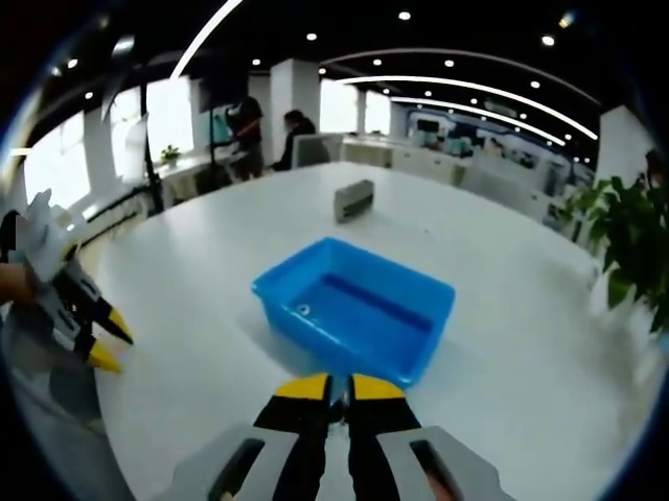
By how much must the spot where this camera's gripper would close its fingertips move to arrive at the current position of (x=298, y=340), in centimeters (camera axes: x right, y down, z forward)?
(-4.1, 1.0, 7.6)

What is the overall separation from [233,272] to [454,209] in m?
0.587

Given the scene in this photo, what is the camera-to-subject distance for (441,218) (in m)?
0.496

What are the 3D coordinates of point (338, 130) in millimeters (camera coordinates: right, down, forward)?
(13, -3298, 4695)

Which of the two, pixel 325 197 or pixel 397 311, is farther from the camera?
pixel 325 197

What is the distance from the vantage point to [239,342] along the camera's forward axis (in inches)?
8.02

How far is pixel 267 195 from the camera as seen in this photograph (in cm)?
59.2

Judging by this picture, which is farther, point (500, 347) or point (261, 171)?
point (261, 171)

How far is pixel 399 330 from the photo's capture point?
22.5 centimetres

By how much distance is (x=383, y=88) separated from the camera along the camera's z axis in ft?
14.393

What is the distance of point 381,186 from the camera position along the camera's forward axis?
2.297ft

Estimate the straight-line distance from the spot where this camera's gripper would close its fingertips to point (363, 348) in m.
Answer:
0.087

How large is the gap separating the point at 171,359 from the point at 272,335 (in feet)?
0.396

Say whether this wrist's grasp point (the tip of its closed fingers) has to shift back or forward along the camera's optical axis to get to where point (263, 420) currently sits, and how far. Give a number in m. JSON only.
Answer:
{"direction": "back", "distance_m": 0.068}

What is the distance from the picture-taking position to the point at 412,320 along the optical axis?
0.234 metres

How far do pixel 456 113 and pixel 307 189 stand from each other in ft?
18.812

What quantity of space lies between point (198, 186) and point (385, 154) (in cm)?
287.7

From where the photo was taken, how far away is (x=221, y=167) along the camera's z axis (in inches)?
71.59

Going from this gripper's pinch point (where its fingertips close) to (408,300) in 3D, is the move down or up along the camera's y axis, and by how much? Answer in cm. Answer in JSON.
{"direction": "up", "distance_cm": 2.3}

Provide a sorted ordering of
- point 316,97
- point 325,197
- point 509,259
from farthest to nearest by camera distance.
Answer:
1. point 316,97
2. point 325,197
3. point 509,259

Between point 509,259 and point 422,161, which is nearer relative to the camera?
point 509,259

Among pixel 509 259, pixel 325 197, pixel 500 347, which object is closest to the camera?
pixel 500 347

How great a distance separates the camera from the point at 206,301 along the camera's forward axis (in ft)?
0.814

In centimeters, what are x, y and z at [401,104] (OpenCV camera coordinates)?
(170.3, -427.2, 455.1)

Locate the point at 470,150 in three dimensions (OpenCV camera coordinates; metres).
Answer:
(3.070, -2.654, 3.921)

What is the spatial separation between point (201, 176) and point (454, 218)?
254.5 centimetres

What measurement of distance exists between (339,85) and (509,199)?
5038 mm
